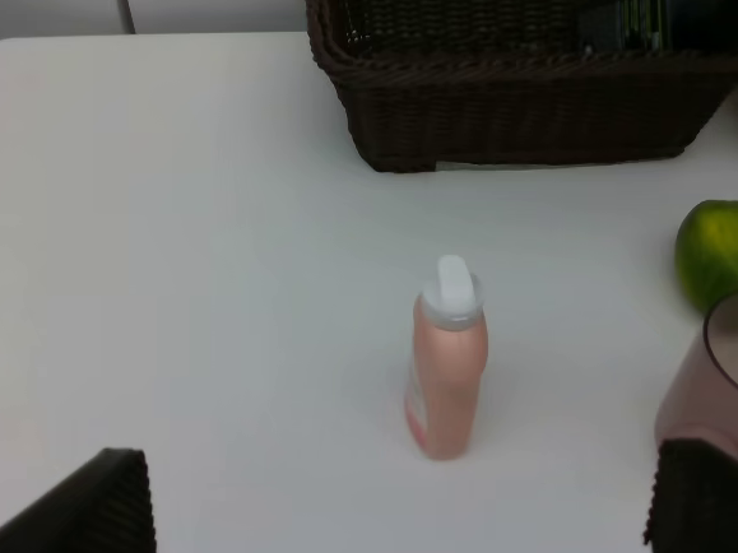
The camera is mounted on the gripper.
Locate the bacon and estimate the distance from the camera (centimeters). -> I can't see the bacon here.
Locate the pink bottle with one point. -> (450, 373)
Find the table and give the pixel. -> (219, 288)
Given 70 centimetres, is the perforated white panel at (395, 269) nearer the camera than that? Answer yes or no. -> The camera can't see the perforated white panel from here.
